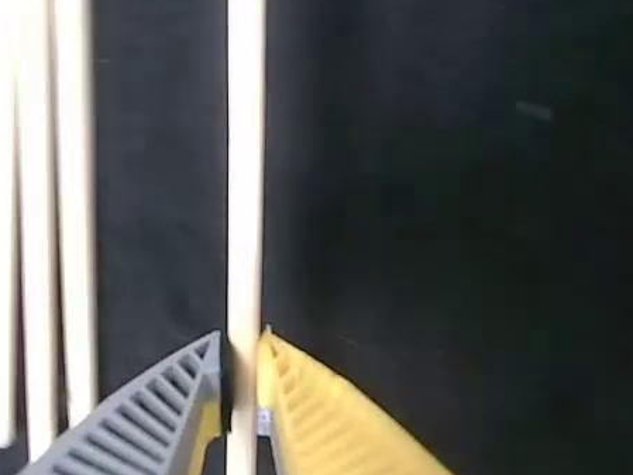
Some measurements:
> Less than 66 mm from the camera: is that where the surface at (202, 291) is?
no
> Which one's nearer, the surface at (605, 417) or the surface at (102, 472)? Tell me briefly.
The surface at (102, 472), it seems.
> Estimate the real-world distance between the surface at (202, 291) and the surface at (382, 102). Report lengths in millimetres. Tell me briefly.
Looks like 59 mm.
